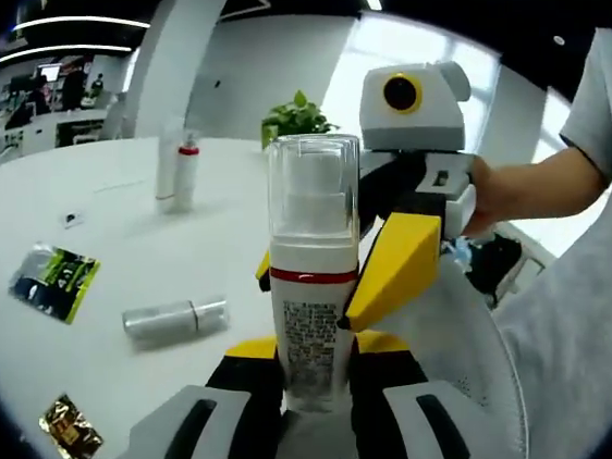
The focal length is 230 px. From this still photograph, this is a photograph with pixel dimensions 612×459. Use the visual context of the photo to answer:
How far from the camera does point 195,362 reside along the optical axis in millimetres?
184

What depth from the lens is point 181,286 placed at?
0.873 feet

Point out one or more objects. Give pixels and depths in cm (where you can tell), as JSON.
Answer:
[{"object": "gold sachet", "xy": [70, 432]}, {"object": "silver tube", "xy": [174, 318], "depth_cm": 19.3}, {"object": "green sachet", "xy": [53, 282]}, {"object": "white table", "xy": [95, 282]}, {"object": "pump bottle", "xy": [313, 293], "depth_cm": 6.9}]

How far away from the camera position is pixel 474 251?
4.174ft

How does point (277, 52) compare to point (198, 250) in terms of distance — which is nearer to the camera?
point (198, 250)

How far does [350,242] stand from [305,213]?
1.6 centimetres

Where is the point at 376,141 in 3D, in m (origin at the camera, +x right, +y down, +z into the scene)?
(0.050, -0.063, 0.152)

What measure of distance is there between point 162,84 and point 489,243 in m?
3.580

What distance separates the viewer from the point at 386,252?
70mm

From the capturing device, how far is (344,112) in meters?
2.171

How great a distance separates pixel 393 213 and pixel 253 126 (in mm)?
2868

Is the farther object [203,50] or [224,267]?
[203,50]

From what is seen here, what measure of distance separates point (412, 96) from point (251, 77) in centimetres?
302.6

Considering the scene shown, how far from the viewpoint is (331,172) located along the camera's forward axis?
6.6 cm

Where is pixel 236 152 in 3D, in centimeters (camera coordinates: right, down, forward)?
(-34.1, -37.3, 105.4)

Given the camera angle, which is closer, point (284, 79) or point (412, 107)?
point (412, 107)

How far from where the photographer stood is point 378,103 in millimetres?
132

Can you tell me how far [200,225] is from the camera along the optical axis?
407 mm
